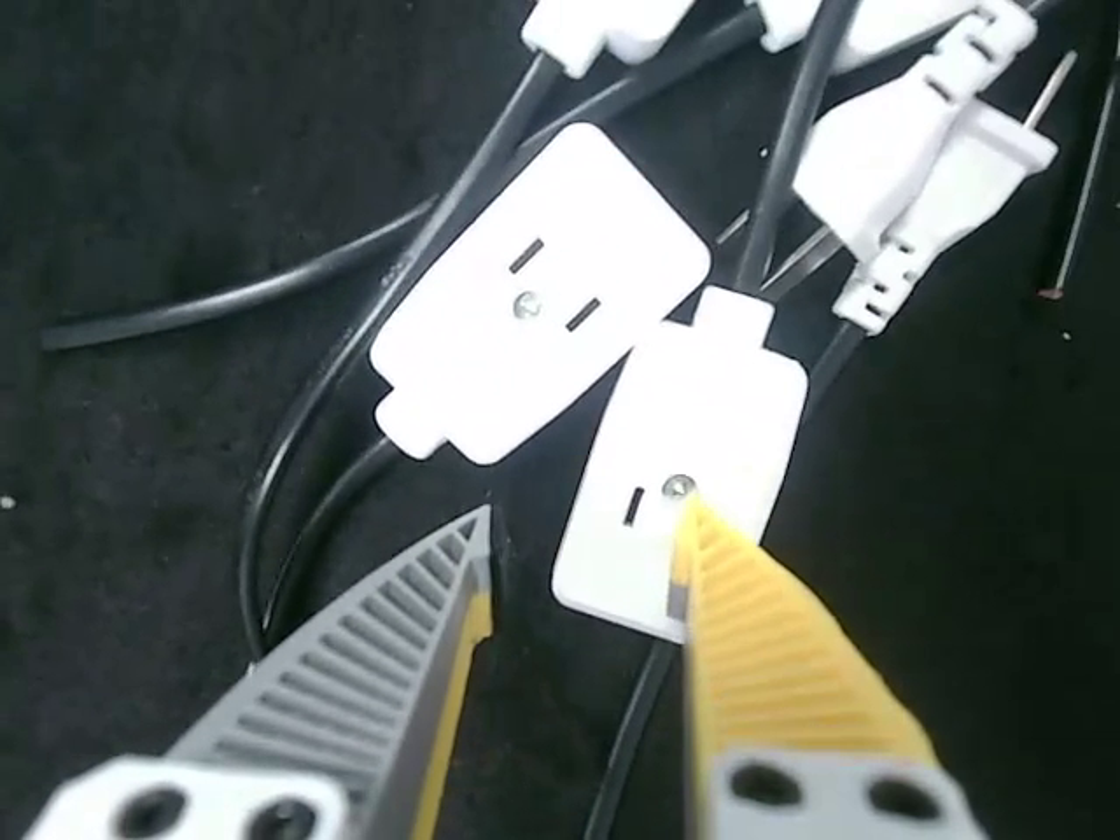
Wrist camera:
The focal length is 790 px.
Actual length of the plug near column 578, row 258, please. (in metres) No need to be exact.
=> 0.06 m
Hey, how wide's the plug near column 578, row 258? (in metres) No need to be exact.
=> 0.03 m
